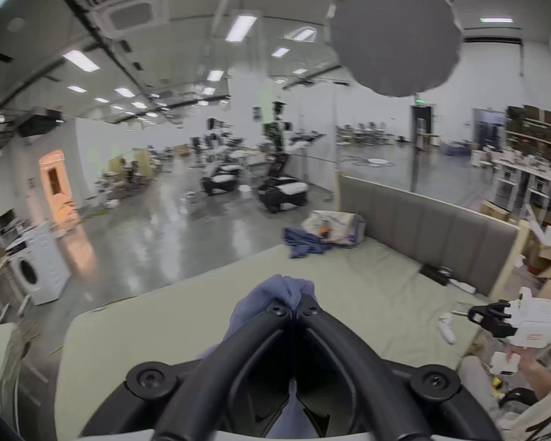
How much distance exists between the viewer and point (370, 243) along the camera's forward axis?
3.778 feet

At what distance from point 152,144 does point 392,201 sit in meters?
7.552

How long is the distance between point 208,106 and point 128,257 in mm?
5980

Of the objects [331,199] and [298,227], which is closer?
[298,227]

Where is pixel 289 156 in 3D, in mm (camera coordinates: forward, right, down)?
(2807, 192, -908)

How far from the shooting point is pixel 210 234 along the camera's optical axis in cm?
270.2

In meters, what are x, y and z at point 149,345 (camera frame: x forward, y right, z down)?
(0.699, -0.571, 0.558)

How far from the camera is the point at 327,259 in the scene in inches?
43.74

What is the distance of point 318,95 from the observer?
2.672 m

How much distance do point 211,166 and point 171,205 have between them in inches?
47.77

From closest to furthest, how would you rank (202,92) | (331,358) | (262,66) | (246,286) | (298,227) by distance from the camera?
1. (331,358)
2. (246,286)
3. (298,227)
4. (262,66)
5. (202,92)

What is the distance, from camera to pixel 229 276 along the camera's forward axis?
3.620 ft

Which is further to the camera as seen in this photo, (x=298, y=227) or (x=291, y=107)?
(x=291, y=107)

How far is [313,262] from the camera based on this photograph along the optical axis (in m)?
1.115

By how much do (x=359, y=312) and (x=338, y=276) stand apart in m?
0.241

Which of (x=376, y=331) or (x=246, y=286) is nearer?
(x=376, y=331)

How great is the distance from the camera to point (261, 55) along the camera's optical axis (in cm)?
487.5

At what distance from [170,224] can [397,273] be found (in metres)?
3.329

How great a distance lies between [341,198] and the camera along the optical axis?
4.416ft

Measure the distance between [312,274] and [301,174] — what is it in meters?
3.227

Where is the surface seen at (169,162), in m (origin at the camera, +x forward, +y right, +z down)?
(6.458, -3.771, -1.974)

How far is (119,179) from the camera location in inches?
210.59

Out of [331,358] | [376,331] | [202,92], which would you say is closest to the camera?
[331,358]
